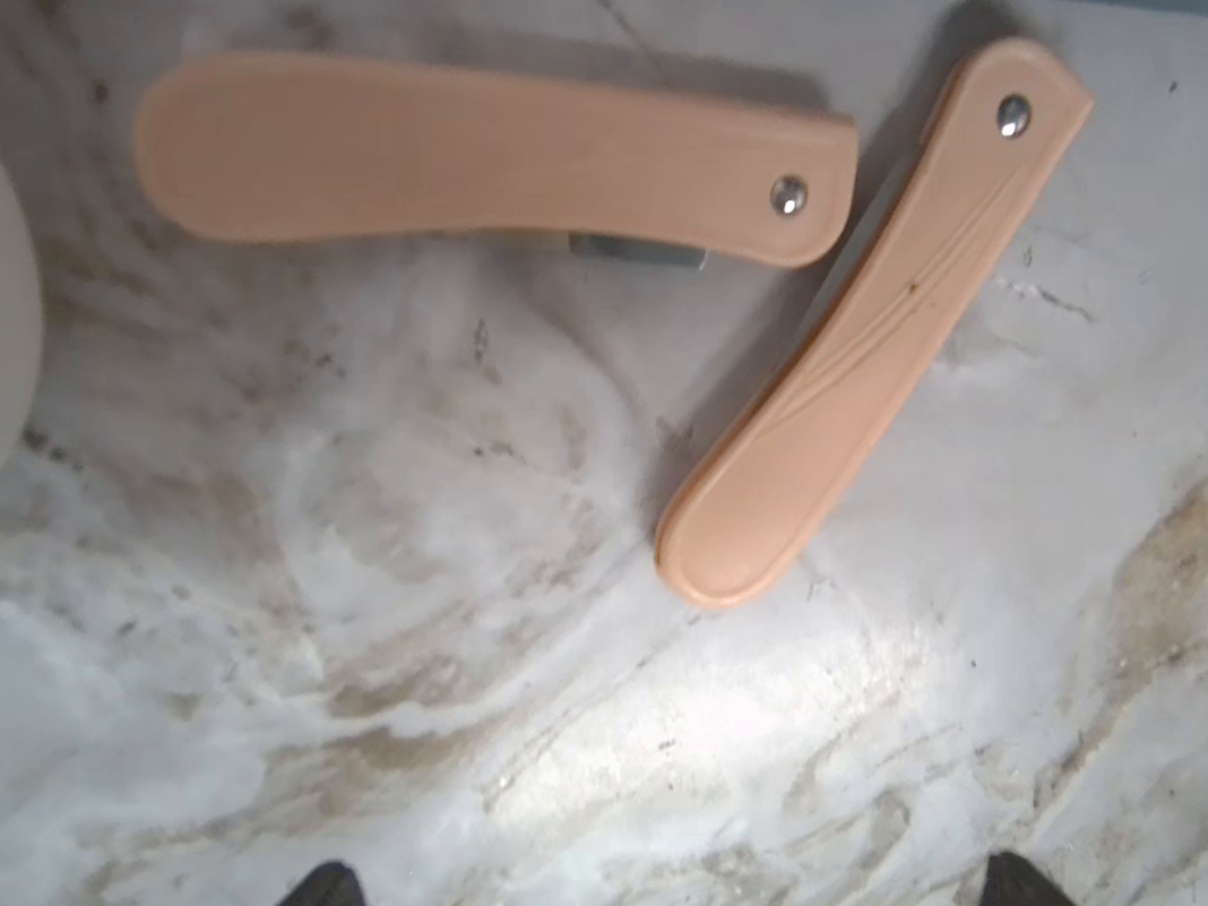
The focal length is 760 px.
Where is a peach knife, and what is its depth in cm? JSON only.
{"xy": [765, 486], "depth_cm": 12.5}
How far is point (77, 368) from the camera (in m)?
0.109
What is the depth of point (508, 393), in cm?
12.2
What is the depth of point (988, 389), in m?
0.138
